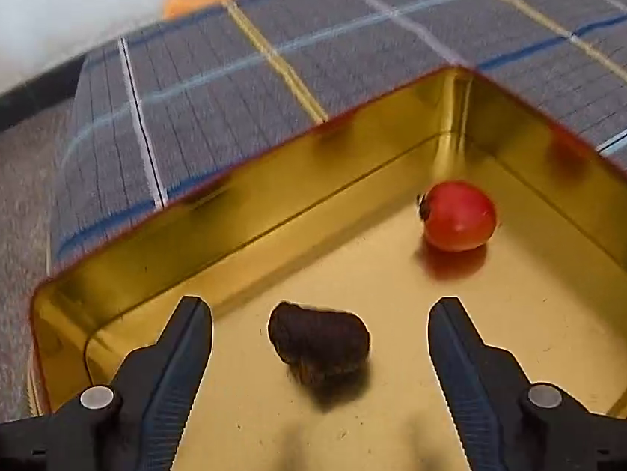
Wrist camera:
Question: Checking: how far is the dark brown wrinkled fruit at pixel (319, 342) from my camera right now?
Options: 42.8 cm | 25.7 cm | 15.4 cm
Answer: 15.4 cm

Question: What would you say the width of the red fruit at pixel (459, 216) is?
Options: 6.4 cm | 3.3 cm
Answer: 3.3 cm

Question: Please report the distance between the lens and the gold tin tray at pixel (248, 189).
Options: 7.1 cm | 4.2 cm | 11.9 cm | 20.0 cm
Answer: 20.0 cm

